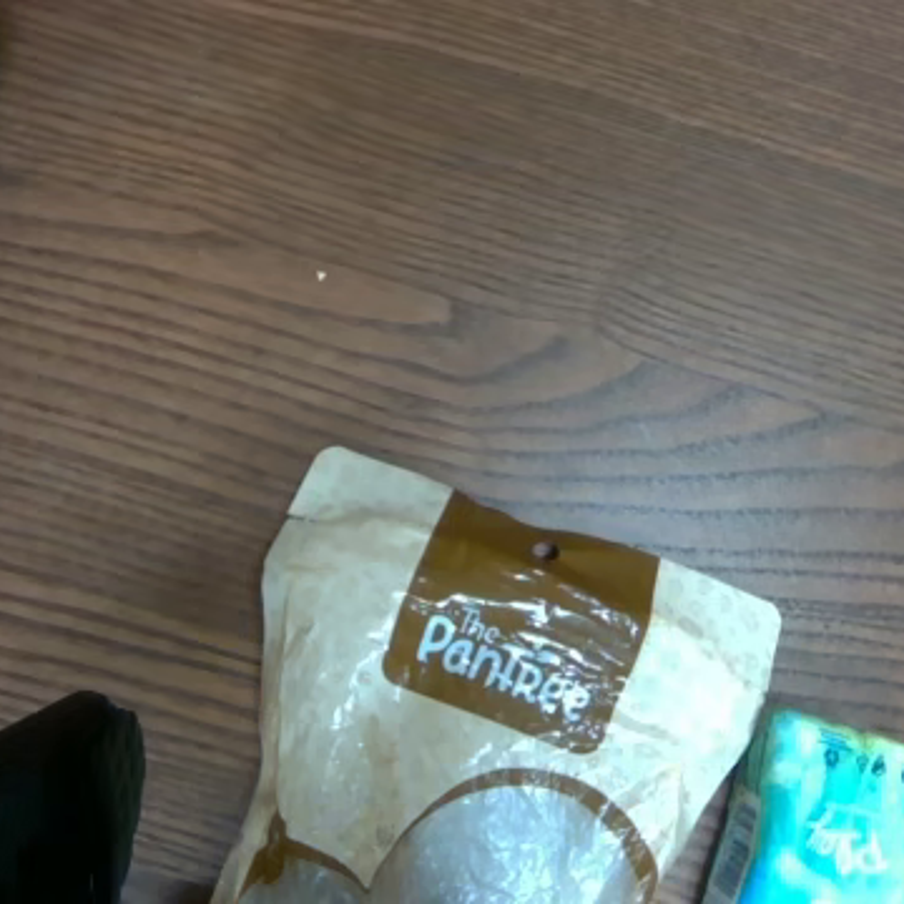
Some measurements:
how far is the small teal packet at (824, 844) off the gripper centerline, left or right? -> right by 3.4 in
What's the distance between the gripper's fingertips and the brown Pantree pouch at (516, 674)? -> around 5.4 in
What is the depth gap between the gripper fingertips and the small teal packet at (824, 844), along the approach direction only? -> around 3.4 in
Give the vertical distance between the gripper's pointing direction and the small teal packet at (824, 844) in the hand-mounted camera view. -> down by 5.0 in
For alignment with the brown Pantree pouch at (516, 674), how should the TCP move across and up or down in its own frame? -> left by 0.1 in and down by 3.3 in
